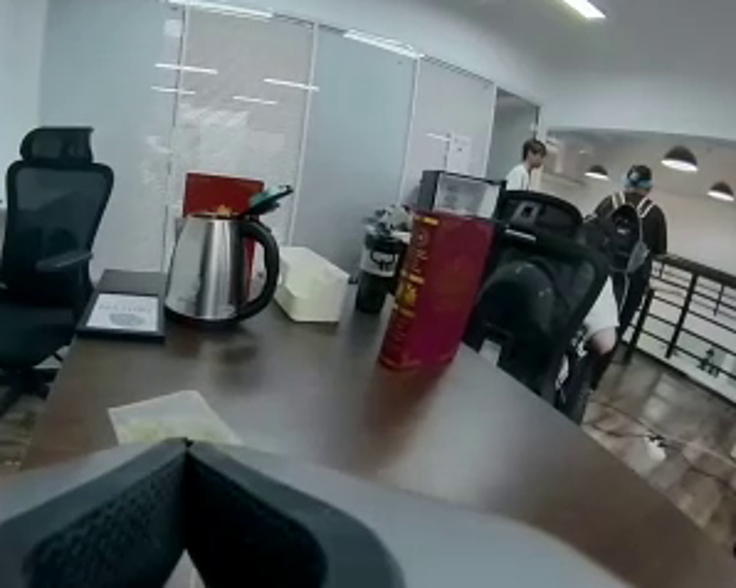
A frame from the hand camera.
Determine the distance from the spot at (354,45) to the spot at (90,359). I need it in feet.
around 11.6 feet
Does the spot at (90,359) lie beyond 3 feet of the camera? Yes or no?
no
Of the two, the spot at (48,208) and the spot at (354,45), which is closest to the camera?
the spot at (48,208)
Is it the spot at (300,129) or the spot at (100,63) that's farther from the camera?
the spot at (300,129)
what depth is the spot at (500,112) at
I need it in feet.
around 14.3 feet
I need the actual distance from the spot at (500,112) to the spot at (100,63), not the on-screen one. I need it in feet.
around 13.9 feet
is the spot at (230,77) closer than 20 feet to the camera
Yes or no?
yes
